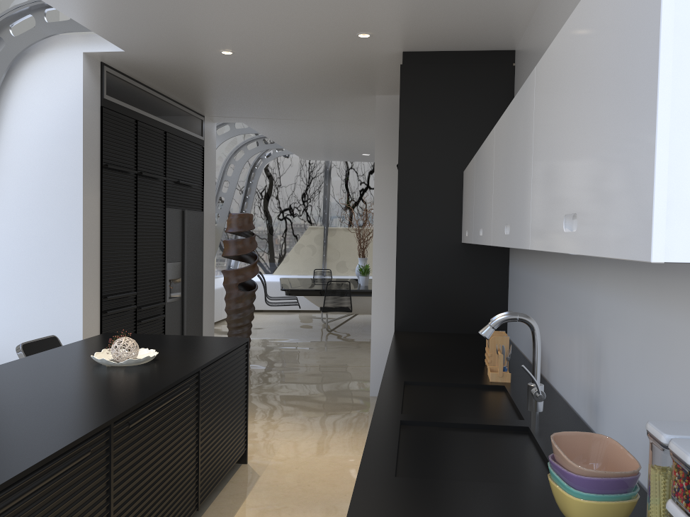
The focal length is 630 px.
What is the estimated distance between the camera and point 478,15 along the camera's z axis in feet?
12.5

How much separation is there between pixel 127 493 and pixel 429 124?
3182 mm

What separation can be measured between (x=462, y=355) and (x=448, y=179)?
55.8 inches

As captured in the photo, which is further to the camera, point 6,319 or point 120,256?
point 120,256

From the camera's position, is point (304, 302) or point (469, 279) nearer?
point (469, 279)

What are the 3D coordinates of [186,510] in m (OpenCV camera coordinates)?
(-0.79, 1.27, 3.15)

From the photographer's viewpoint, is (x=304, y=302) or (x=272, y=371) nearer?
(x=272, y=371)

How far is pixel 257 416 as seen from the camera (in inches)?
211

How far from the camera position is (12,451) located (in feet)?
6.45

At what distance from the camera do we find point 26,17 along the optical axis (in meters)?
4.75

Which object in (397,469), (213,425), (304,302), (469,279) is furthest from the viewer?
(304,302)

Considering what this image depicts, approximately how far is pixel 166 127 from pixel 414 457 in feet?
16.6

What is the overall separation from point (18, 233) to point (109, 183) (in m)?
0.79

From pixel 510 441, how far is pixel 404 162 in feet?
9.01

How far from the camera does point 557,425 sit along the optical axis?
2335 millimetres

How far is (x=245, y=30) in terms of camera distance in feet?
13.7

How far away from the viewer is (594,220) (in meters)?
1.13

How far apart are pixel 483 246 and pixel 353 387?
2533 millimetres

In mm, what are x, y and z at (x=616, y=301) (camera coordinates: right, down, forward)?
(899, 142, 2073)

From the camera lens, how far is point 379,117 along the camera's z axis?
6.01 meters

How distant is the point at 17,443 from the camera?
6.69 ft

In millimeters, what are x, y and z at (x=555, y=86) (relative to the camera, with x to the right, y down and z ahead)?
(499, -408, 1486)

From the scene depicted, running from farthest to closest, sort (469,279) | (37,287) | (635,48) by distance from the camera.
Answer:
1. (37,287)
2. (469,279)
3. (635,48)
